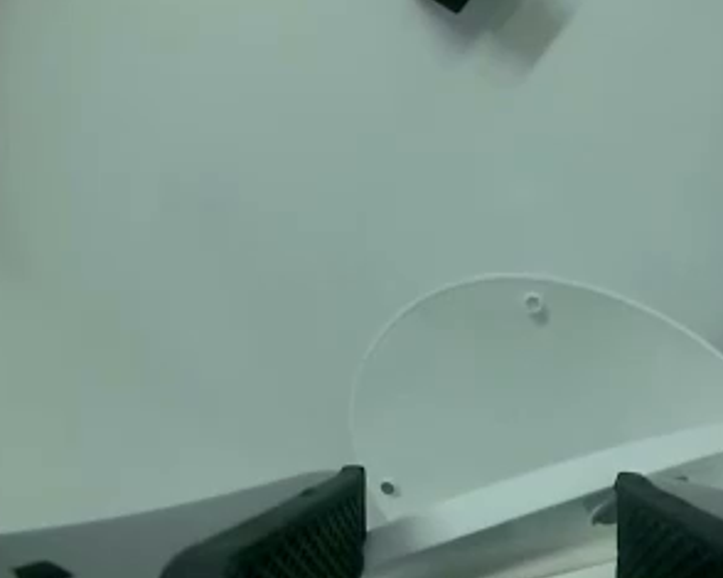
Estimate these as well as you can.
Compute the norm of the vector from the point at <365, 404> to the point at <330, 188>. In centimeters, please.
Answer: 39.6 centimeters
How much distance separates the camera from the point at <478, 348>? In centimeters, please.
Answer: 30.7 centimeters
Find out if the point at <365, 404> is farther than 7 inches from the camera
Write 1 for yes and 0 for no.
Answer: 1
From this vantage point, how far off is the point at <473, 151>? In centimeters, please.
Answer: 54.5 centimeters
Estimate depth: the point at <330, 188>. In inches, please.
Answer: 25.1 inches
